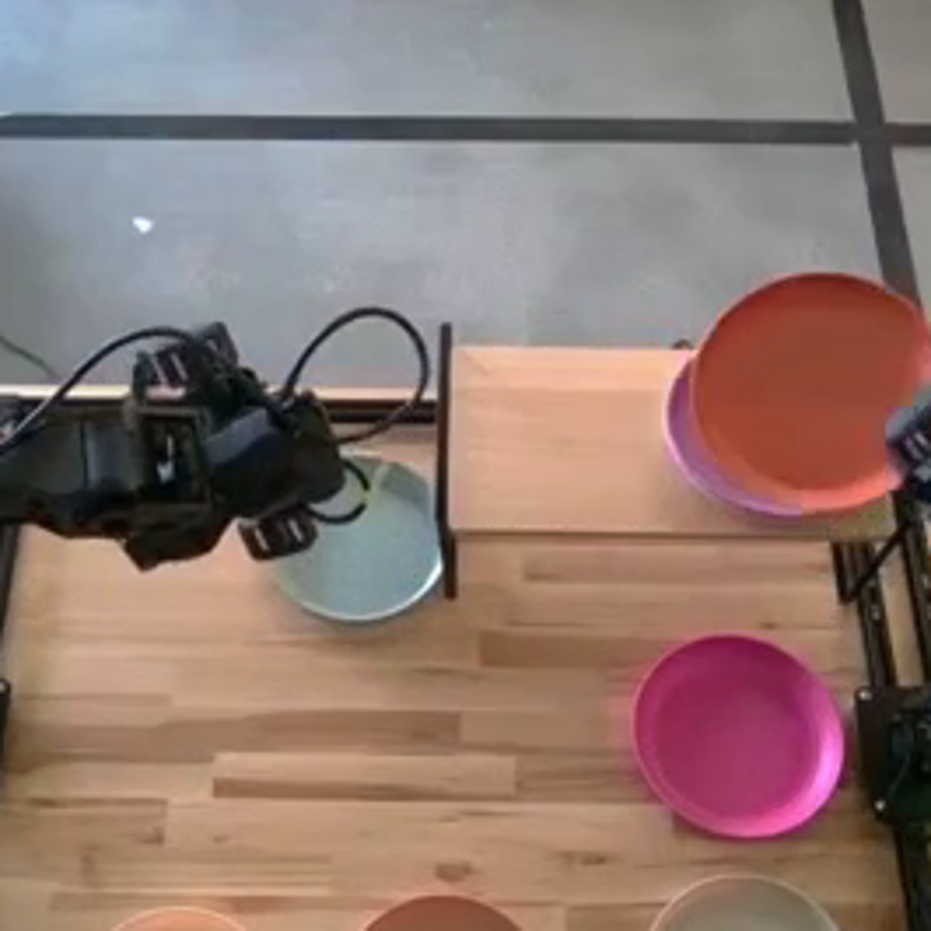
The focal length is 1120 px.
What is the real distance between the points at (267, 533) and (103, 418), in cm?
19.7
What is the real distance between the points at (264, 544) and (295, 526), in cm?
3.0
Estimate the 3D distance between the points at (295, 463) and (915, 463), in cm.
43.4
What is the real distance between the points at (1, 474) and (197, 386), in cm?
17.5
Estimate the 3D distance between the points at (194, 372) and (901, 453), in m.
0.50
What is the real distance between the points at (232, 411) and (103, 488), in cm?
17.7
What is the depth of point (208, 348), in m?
0.78
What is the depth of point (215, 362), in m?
0.78
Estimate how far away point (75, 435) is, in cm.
67.4
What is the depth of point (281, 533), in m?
0.84
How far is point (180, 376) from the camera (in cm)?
79.2
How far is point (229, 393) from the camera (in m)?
0.81
